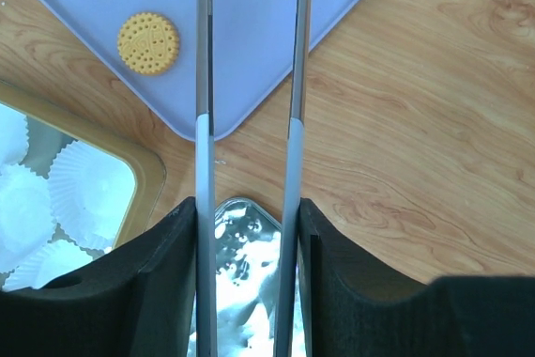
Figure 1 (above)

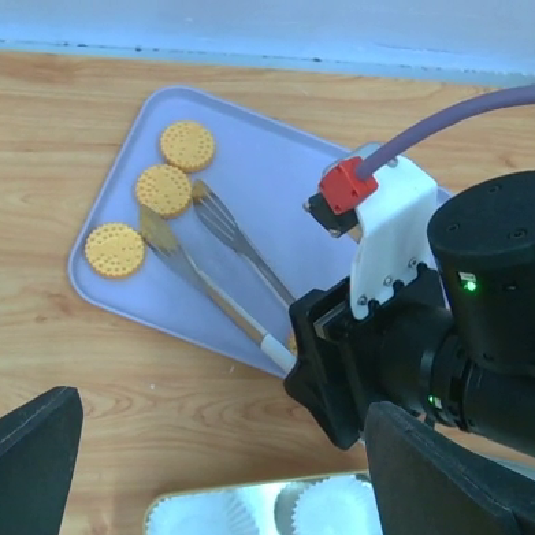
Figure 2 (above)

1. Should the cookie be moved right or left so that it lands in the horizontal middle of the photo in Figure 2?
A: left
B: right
B
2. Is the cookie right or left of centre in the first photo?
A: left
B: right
A
